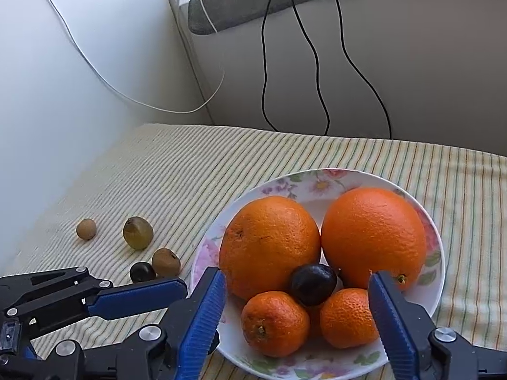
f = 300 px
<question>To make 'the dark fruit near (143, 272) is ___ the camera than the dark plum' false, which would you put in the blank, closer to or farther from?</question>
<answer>closer to</answer>
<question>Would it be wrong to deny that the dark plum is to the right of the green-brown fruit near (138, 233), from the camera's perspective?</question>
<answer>yes</answer>
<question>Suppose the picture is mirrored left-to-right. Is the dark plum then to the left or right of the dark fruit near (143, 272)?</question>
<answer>left</answer>
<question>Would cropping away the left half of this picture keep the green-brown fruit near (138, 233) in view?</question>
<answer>no</answer>
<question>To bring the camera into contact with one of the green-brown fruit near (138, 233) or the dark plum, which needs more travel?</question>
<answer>the green-brown fruit</answer>
